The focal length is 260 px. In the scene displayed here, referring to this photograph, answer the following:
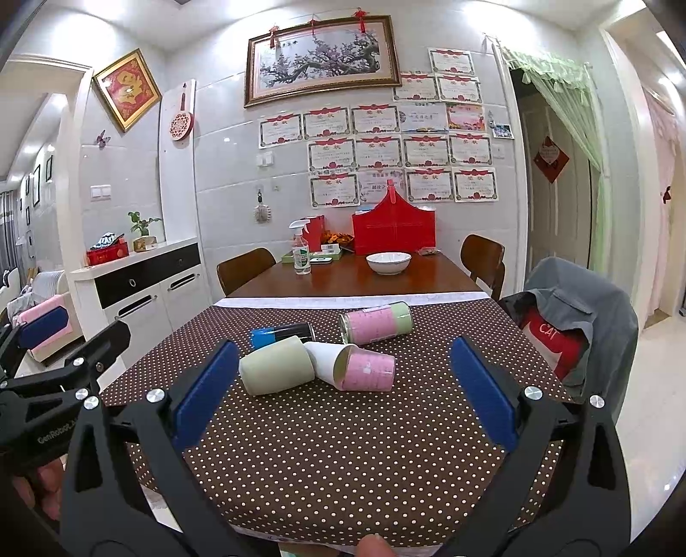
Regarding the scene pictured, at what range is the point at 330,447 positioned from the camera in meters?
0.27

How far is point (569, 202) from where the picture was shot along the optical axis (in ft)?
5.12

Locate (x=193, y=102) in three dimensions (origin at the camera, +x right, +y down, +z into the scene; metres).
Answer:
(-1.092, -1.165, 1.403)

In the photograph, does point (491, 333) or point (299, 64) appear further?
point (299, 64)

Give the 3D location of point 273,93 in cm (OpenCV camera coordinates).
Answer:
(-44.1, -106.1, 134.5)

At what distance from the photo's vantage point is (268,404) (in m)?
0.35

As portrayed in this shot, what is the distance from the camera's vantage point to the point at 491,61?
1.11 metres

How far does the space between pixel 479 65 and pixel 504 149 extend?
58.0cm

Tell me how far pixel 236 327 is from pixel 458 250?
129.3cm

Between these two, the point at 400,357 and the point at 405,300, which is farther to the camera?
the point at 405,300

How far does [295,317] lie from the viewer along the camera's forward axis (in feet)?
2.15

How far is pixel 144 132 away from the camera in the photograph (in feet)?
4.36

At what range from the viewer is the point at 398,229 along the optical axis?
4.194 ft

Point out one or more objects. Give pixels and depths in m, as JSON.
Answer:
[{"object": "brown white-dotted tablecloth", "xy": [343, 471], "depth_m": 0.228}, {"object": "pale green cup", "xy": [277, 371], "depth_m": 0.357}, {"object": "dotted tablecloth", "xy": [343, 450], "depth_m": 0.260}]

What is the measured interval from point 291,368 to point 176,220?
1.77 meters

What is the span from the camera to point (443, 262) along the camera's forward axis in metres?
1.05

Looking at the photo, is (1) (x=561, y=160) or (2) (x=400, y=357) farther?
(1) (x=561, y=160)

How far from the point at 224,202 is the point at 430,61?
1.59 meters
